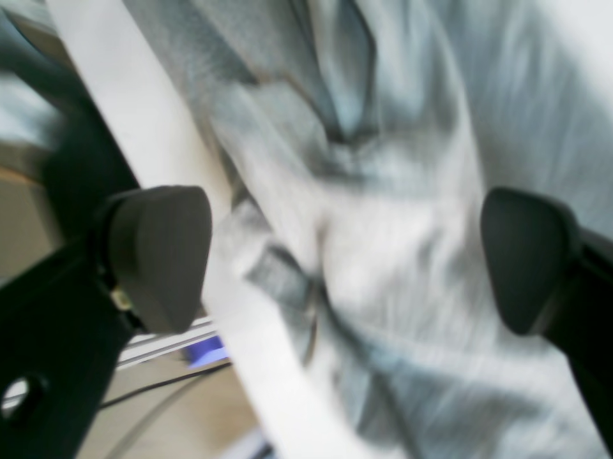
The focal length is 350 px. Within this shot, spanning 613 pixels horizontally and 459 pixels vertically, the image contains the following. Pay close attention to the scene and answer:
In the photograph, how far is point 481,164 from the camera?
0.175m

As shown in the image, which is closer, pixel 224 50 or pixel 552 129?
pixel 552 129

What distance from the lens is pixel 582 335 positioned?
5.8 cm

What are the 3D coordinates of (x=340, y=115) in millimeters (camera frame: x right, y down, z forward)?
(20, -65, 200)

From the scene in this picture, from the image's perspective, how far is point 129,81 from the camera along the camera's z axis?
0.285 metres

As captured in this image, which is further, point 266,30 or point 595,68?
point 266,30

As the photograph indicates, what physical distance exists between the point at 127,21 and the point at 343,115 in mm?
206

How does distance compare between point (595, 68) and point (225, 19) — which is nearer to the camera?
point (595, 68)

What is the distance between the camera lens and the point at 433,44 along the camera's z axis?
18.1cm

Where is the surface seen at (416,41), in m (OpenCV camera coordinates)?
(0.060, -0.102, 0.184)

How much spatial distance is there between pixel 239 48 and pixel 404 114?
0.117 metres

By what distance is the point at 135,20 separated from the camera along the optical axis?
0.920ft

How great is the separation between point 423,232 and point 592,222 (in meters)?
0.081

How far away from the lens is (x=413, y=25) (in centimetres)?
18.4

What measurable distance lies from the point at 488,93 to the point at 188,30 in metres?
0.202

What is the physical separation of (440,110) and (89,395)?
18.4 centimetres

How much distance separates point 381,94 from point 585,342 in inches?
6.44

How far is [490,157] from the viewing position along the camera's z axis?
0.174 meters

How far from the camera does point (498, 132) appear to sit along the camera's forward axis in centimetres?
17.3

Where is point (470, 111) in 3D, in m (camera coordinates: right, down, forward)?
(0.087, -0.062, 0.177)

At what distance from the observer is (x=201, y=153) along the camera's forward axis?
9.90 inches
